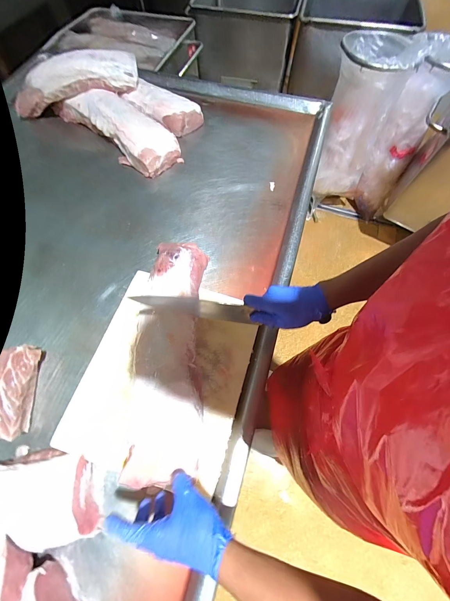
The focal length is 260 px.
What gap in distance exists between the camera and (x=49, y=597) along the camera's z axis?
38.1 cm

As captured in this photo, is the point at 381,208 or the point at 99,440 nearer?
the point at 99,440

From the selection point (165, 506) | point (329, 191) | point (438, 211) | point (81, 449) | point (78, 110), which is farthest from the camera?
point (329, 191)

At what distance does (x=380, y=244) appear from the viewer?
1712 millimetres

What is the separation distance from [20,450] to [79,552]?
204 mm

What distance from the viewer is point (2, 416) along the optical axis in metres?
0.459

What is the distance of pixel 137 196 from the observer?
73.1 centimetres

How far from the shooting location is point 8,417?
460mm

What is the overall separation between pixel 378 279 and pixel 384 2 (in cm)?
213.3

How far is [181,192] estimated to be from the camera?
0.757m

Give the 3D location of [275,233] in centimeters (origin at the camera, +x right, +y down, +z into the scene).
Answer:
(13.4, -17.6, 69.2)

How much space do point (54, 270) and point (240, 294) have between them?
476 mm

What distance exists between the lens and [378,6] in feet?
4.963

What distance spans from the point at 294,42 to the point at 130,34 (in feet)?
3.365

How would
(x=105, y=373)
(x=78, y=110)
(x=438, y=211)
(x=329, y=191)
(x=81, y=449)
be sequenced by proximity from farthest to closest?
(x=329, y=191), (x=438, y=211), (x=78, y=110), (x=105, y=373), (x=81, y=449)

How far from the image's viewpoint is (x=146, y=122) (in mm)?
808

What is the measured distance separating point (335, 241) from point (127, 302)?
1.567 meters

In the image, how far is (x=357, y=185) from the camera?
65.65 inches

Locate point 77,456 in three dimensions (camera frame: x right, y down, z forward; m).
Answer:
(-0.263, 0.278, 0.469)

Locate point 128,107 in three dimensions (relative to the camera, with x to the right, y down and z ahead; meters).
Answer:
(-0.305, -0.610, 0.830)

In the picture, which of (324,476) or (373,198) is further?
(373,198)

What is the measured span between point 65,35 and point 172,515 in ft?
7.730

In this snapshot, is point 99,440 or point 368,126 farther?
point 368,126
